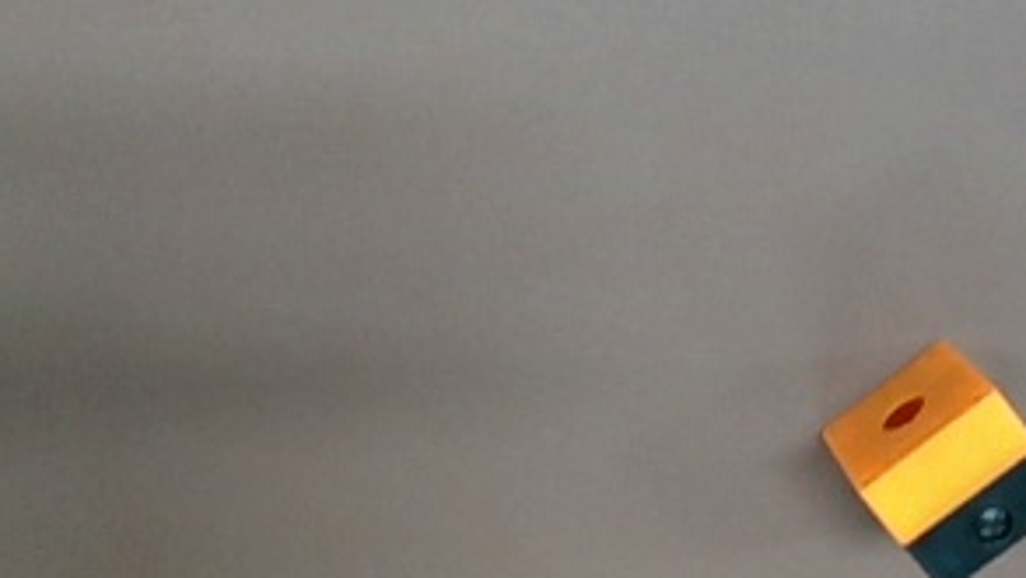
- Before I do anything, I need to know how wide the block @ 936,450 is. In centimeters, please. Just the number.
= 7.1
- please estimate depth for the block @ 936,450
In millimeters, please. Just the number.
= 567
